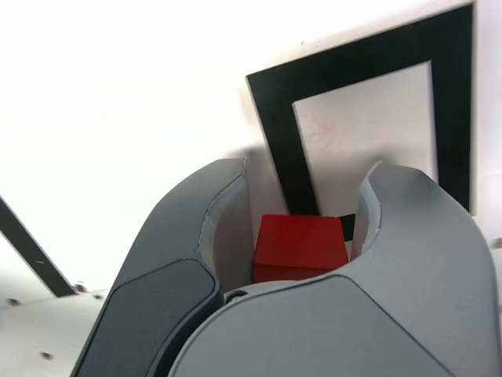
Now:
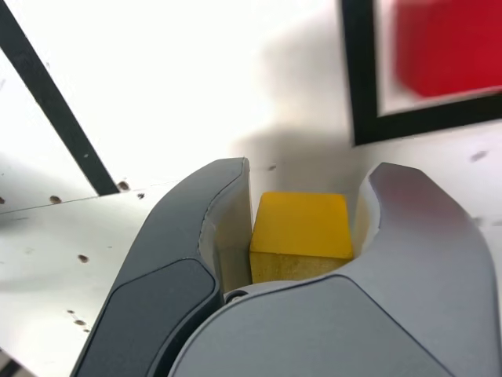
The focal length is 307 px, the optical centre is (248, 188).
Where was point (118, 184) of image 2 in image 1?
[73, 287]
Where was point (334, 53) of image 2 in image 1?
[265, 168]
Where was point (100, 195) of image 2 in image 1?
[57, 297]
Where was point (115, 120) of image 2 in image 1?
[64, 230]
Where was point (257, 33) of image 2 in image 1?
[188, 153]
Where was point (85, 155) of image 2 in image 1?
[39, 262]
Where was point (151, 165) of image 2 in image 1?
[104, 269]
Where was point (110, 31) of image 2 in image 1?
[50, 156]
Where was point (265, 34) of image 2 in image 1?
[195, 154]
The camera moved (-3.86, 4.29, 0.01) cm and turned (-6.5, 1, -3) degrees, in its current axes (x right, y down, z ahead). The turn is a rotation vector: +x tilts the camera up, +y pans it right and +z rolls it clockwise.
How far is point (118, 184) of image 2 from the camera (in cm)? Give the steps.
Match in image 1: (73, 287)
Lens distortion: small
Corrected for the turn = (73, 287) rotated by (6.5, -1, 3) degrees = (67, 241)
Disparity in y = 241 - 184 = 57 px
Pixels from centre = 241 - 188 = 53 px
Depth = (focal length × move down - pixels from centre × move ahead) / disparity = (307 × 4.29 - 53 × 0.01) / 57 = (1317.03 - 0.53) / 57 = 1316.5 / 57 = 23.1 cm
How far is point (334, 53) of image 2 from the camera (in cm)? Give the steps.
Match in image 1: (265, 168)
Lens distortion: small
Corrected for the turn = (265, 168) rotated by (6.5, -1, 3) degrees = (262, 133)
Disparity in y = 133 - 53 = 80 px
Pixels from centre = 133 - 188 = -55 px
Depth = (focal length × move down - pixels from centre × move ahead) / disparity = (307 × 4.29 - (-55) × 0.01) / 80 = (1317.03 - (-0.55)) / 80 = 1317.58 / 80 = 16.5 cm
